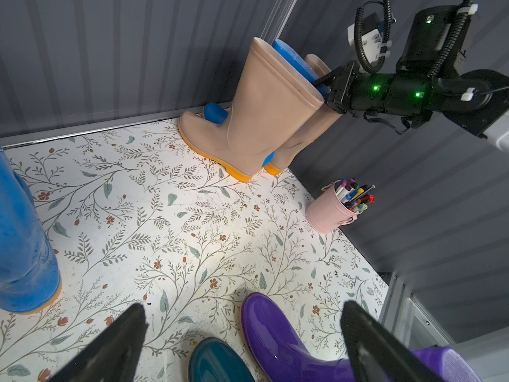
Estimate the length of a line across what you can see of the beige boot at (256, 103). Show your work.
Actual size ≈ 27.3 cm
Endpoints: (206, 157), (292, 67)
Size in the image = √((292 - 206)² + (157 - 67)²) = 124 px
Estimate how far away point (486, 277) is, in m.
0.498
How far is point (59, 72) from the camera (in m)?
0.378
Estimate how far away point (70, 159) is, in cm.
40.3
